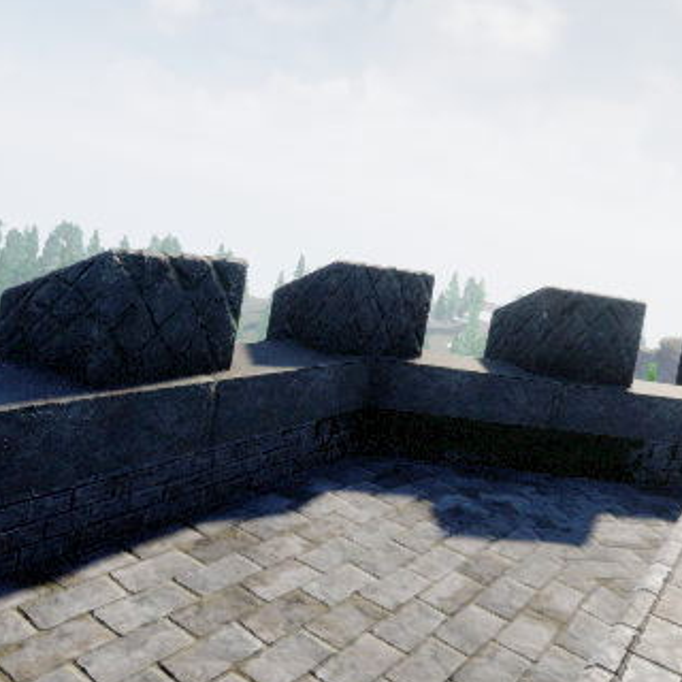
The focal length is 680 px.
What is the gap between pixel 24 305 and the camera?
5053mm

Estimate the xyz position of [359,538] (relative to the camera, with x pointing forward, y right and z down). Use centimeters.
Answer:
(558, 15, 150)

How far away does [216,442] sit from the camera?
18.2ft

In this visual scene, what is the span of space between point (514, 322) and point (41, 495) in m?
5.92

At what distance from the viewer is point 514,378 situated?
7.68m

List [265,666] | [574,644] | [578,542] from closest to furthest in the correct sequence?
[265,666], [574,644], [578,542]

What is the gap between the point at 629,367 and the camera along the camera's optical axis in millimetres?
8239

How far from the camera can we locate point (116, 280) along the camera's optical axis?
459 centimetres

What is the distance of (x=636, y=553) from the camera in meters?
6.27

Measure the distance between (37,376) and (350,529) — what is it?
2664mm

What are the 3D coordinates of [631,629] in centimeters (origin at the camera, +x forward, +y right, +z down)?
(282, 115, 111)

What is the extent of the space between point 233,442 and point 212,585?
136 centimetres

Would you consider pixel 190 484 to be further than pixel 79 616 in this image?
Yes

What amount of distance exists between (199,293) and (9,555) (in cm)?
206

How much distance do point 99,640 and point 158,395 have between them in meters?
1.55

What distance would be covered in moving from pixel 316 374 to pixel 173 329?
5.71ft

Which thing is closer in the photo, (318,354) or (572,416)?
(318,354)

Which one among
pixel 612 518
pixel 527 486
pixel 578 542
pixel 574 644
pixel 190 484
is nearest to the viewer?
pixel 574 644

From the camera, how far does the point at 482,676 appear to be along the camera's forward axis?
4.15 meters

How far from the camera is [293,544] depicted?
5.33 meters

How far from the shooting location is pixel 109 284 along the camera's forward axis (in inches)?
180

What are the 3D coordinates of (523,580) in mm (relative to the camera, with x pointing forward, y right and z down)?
(5384, 1382, 1764)

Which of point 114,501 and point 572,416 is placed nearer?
point 114,501
